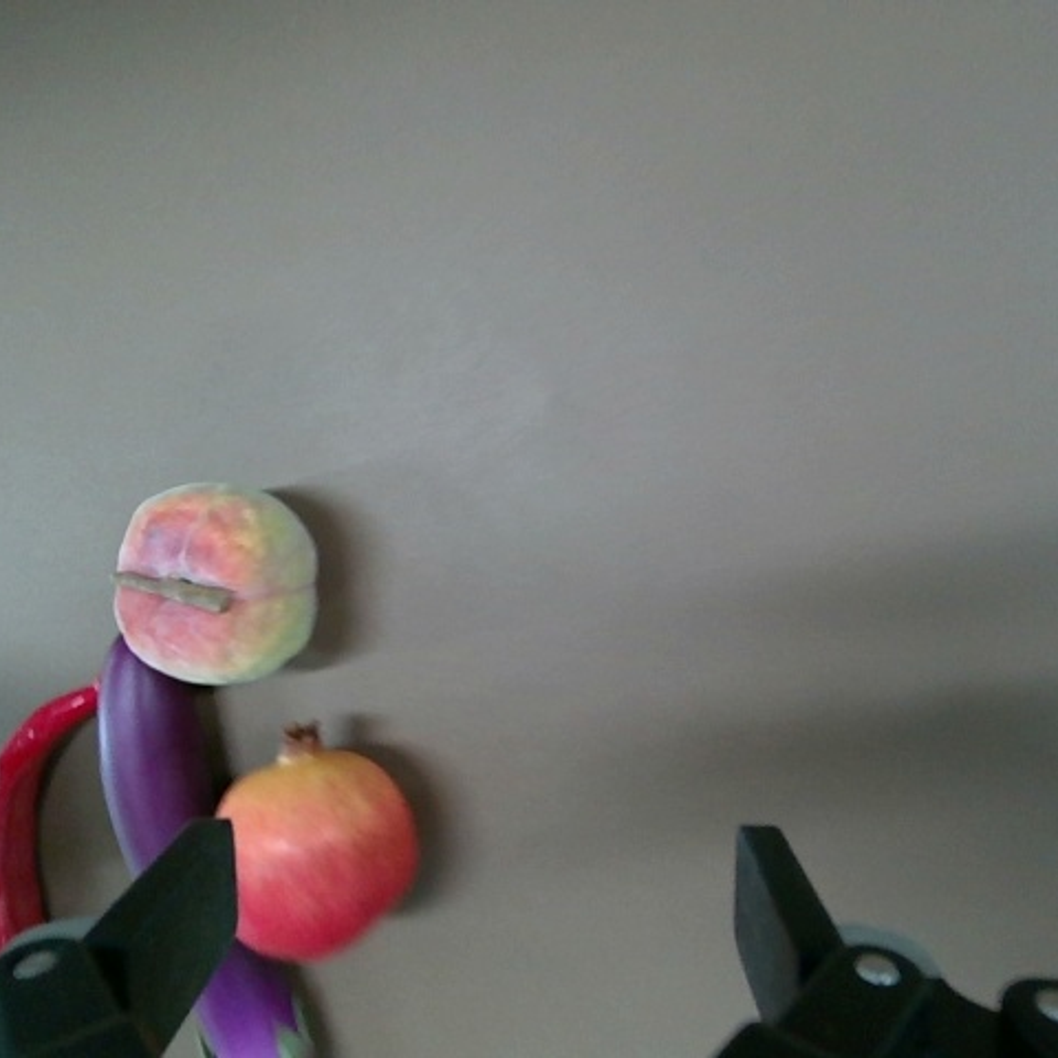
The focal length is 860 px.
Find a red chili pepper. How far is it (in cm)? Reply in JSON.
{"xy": [3, 887], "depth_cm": 37.9}
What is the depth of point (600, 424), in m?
0.33
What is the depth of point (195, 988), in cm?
13.2
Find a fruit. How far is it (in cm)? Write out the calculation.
Location: (219, 563)
Endpoints: (216, 483), (216, 684)
Size in the image = 684 - 483 = 201 px
Real size ≈ 7.3 cm
Depth = focal length · real size / size in the image = 860 · 7.3 / 201 = 31.2 cm
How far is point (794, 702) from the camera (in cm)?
32.3
